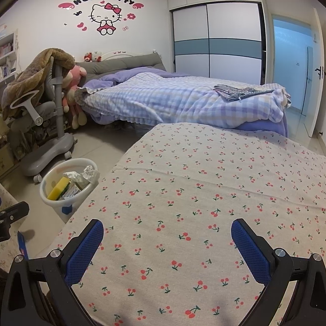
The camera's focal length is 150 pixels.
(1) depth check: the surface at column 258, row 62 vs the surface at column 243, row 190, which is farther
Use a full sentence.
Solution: For the surface at column 258, row 62 versus the surface at column 243, row 190, the deeper object is the surface at column 258, row 62.
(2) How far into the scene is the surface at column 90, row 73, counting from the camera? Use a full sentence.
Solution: The camera sees the surface at column 90, row 73 at a depth of 144.5 centimetres.
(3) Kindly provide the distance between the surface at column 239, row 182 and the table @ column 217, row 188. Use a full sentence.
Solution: The real-world distance between the surface at column 239, row 182 and the table @ column 217, row 188 is approximately 5.4 centimetres.
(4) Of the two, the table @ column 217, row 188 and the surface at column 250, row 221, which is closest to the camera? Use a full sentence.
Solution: From the camera's viewpoint, the closer of the table @ column 217, row 188 and the surface at column 250, row 221 is the surface at column 250, row 221.
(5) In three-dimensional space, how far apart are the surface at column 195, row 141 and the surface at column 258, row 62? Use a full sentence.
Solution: The surface at column 195, row 141 and the surface at column 258, row 62 sit about 220.7 centimetres from each other.
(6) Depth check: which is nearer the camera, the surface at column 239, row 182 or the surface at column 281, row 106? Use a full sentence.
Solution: Of the surface at column 239, row 182 and the surface at column 281, row 106, the one in front from the camera's view is the surface at column 239, row 182.
